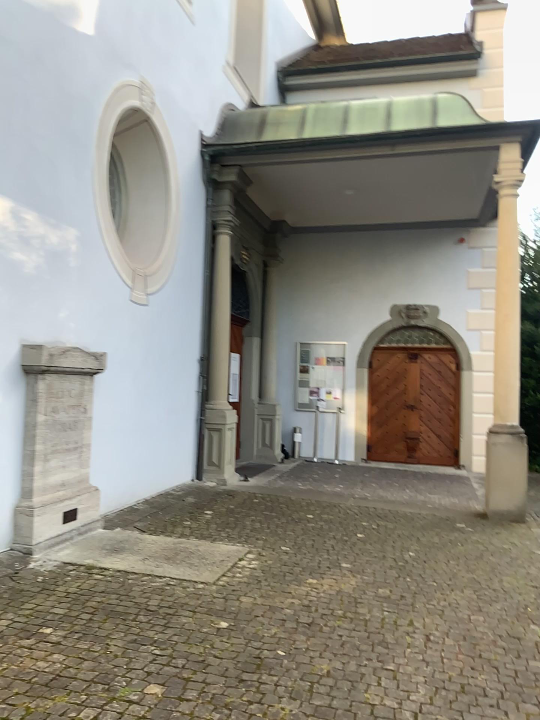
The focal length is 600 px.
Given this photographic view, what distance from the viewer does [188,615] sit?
3521 millimetres

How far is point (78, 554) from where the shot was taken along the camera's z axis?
4.57 meters

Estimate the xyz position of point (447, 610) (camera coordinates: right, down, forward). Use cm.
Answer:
(113, 163, 377)

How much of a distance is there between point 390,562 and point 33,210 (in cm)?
402

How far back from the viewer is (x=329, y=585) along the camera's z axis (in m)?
4.22

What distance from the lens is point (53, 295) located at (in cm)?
497

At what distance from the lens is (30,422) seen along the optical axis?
190 inches

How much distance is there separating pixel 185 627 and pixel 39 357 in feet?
8.30

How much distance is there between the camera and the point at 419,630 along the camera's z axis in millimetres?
3424

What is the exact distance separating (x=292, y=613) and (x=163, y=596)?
85 cm

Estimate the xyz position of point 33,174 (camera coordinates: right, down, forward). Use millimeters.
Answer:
(-1858, -1405, 4719)

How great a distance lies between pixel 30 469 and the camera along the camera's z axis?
15.7 ft

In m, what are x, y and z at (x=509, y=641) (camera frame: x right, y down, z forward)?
(1.34, 1.61, 3.32)

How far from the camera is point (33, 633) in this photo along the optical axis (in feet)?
10.4

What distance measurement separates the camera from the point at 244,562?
4.63 metres
